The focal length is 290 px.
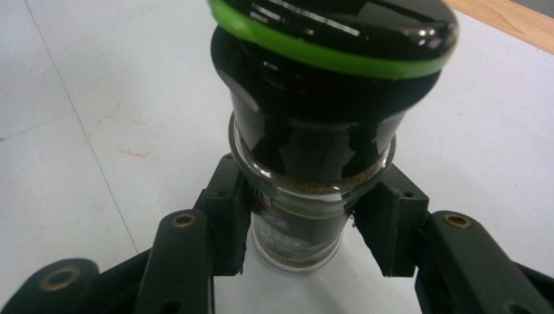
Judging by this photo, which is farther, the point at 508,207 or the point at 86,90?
the point at 86,90

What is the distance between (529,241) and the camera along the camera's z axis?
0.431ft

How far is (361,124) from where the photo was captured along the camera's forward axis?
1.89 inches

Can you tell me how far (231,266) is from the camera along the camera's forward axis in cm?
7.2

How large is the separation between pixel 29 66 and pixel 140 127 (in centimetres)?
11.5

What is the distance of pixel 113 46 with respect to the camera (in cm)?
22.0

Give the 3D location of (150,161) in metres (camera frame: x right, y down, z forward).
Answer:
(-0.071, 0.003, 0.160)

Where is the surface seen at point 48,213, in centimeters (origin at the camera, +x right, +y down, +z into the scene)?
(-11.5, 2.9, 14.3)

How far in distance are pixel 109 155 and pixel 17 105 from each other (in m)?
0.084

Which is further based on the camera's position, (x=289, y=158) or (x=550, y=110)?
(x=550, y=110)

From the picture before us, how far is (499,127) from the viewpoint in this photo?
16.9 cm

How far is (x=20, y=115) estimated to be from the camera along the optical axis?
18.0cm

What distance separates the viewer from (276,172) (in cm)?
6.2

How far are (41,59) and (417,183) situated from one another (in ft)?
0.896

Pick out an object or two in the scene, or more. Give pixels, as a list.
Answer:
- small glass spice jar (307,202)

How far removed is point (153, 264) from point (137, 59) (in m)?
0.199

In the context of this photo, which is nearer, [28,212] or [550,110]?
[28,212]

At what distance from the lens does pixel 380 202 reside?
79 millimetres
